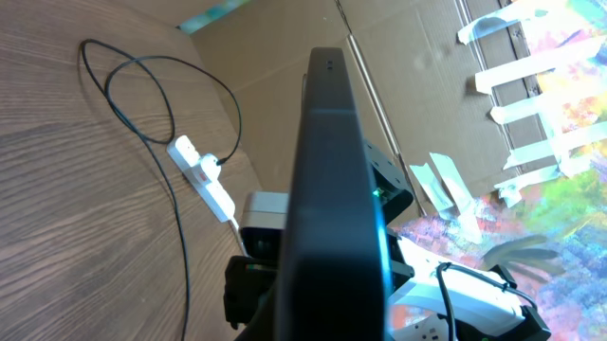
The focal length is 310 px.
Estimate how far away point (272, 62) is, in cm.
93.0
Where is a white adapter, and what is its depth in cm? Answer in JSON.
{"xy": [201, 170], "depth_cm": 61.0}
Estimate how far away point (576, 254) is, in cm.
95.3
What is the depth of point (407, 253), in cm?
31.2
